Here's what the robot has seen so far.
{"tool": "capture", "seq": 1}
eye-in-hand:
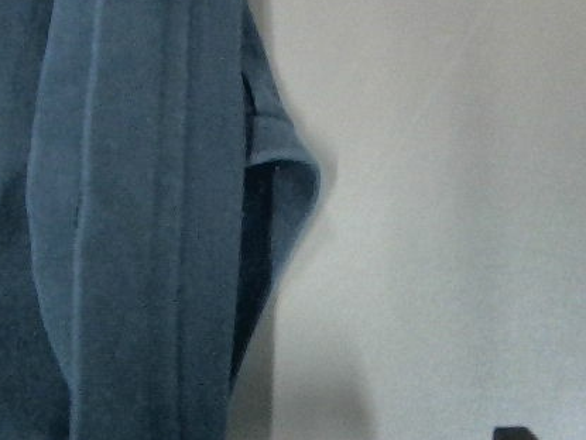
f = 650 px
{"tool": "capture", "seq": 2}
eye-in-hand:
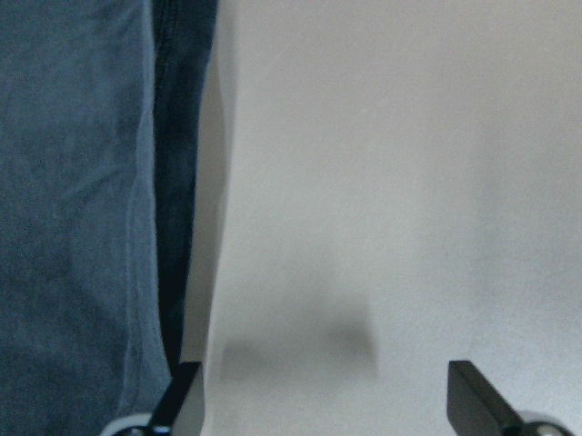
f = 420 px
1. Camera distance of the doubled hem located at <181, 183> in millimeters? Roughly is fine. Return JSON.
{"result_mm": 170}
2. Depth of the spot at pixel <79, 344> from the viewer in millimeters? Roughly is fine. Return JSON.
{"result_mm": 156}
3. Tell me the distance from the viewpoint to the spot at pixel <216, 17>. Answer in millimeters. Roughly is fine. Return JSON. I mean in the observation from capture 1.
{"result_mm": 162}
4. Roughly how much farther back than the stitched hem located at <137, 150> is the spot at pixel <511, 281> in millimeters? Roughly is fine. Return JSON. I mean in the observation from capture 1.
{"result_mm": 38}
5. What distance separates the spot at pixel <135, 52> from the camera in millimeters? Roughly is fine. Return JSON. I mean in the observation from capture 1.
{"result_mm": 149}
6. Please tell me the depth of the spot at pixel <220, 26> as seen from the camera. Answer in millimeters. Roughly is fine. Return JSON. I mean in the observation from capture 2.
{"result_mm": 185}
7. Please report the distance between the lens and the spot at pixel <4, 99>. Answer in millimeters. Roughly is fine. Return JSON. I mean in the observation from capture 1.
{"result_mm": 164}
